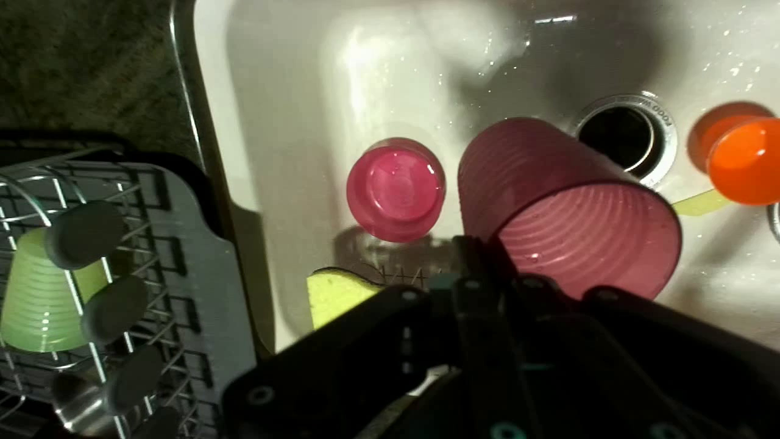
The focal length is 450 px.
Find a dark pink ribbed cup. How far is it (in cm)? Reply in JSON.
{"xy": [524, 165], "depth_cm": 16.4}
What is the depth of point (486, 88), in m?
0.51
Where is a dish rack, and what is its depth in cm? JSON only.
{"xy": [212, 304], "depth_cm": 41.6}
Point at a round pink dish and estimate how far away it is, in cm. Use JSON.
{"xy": [399, 189], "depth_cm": 57.5}
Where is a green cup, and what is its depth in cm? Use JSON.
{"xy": [45, 304], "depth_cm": 35.5}
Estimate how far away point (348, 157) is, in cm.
56.8
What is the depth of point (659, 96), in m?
0.46
